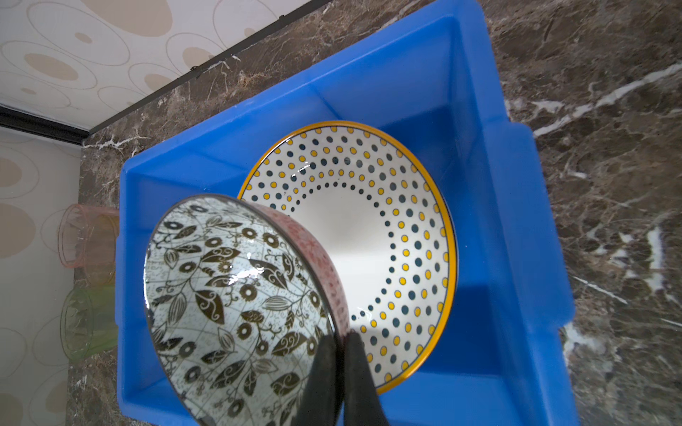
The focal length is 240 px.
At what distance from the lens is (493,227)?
136 millimetres

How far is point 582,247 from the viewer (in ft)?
0.571

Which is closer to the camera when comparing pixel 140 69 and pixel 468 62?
pixel 468 62

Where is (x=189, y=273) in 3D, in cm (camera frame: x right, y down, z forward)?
(-8.8, 3.4, 13.8)

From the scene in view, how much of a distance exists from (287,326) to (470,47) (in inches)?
7.18

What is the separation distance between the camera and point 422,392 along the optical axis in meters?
0.180

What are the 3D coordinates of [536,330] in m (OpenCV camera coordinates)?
(0.086, 0.050, 0.105)

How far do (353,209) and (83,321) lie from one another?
1.373 feet

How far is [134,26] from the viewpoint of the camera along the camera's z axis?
348 millimetres

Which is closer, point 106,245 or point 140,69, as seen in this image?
point 106,245

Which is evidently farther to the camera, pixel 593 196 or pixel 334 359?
pixel 593 196

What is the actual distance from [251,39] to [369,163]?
290mm

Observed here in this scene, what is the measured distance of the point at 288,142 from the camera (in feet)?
0.709

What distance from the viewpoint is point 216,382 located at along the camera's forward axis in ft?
0.439

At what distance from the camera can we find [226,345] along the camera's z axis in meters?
0.147

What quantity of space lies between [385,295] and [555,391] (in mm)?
109

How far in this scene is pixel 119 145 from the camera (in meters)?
0.473

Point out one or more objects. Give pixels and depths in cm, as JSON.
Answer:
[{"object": "black-and-white floral ceramic bowl", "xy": [229, 294], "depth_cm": 15.2}, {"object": "yellow-rimmed dotted round plate", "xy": [368, 229], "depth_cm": 20.6}, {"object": "bright blue rectangular plastic bin", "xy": [476, 110], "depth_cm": 12.6}]
